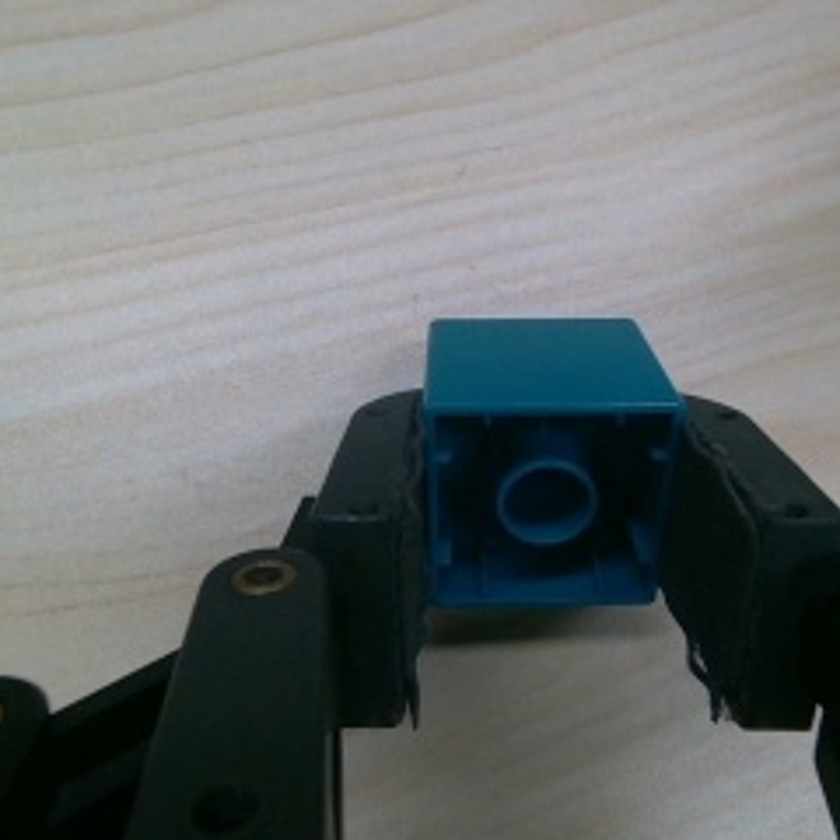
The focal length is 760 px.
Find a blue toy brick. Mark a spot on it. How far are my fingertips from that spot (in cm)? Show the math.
Where the fingertips would meet: at (543, 470), depth ~ 11.4 cm
Blue toy brick: at (554, 411), depth ~ 8.3 cm
Forward = object depth - fingertip depth = 8.3 - 11.4 = -3.1 cm
Right of the fingertips ~ -0.1 cm
Down from the fingertips ~ -0.8 cm
Straight-line distance = sqrt(forward**2 + right**2 + down**2) = sqrt((-3.1)**2 + (-0.1)**2 + (-0.8)**2) = 3.2 cm
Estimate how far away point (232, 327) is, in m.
0.129
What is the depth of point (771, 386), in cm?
12.9
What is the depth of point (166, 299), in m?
0.130
